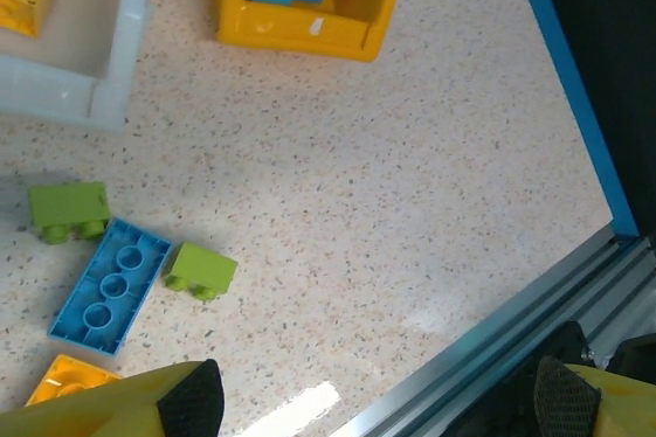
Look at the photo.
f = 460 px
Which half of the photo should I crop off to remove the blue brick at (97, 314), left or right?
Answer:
left
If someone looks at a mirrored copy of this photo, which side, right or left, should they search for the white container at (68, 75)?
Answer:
right
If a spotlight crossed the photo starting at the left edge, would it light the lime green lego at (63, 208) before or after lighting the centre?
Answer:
before
